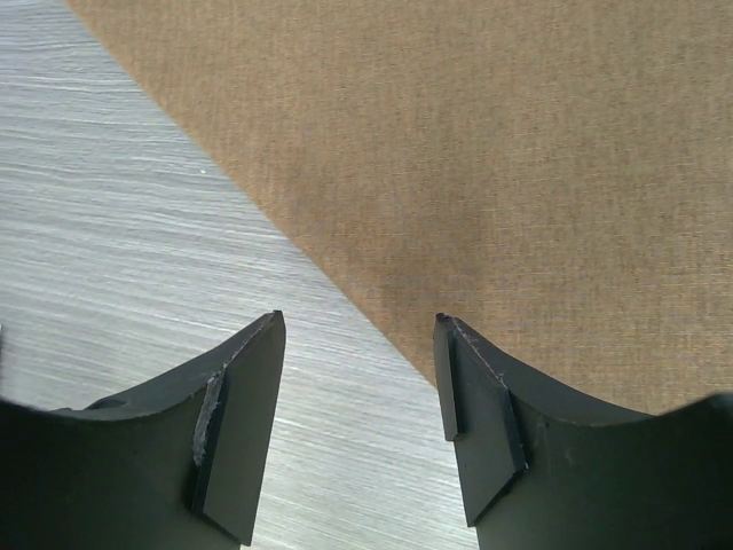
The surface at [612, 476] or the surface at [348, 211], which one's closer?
The surface at [612, 476].
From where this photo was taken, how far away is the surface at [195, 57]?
30.0 cm.
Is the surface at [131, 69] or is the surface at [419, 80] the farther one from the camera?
The surface at [131, 69].
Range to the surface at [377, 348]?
27.1 cm.
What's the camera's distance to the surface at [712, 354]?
21.7 cm.
